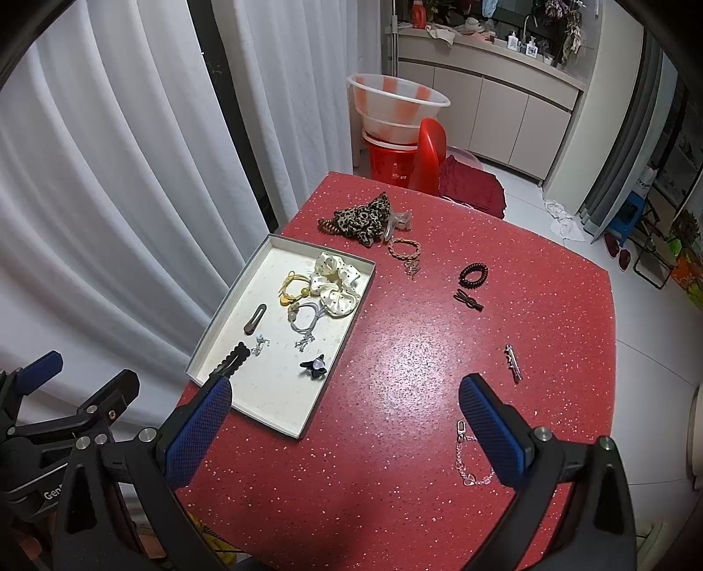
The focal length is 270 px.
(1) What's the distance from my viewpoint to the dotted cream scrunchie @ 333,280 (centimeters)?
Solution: 43.1 centimeters
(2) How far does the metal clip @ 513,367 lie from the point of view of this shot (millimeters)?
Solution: 351 millimeters
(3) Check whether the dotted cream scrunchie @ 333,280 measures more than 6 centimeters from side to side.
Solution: yes
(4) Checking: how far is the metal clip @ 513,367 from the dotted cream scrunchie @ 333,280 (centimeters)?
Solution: 32.1 centimeters
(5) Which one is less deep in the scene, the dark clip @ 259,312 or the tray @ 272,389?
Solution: the tray
